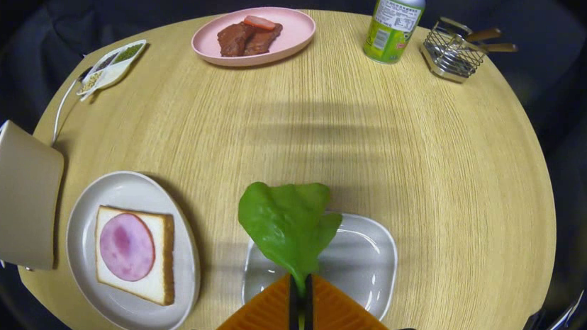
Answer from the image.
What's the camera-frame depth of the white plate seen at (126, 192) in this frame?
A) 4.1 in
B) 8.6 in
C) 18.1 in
B

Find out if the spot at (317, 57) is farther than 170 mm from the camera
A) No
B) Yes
B

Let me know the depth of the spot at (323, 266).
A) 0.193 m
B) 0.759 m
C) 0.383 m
A

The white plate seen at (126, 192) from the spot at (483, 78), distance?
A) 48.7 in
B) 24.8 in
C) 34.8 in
B

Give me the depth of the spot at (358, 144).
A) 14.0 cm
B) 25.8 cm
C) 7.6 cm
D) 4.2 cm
B

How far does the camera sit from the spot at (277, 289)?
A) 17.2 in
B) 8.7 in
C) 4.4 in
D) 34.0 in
C

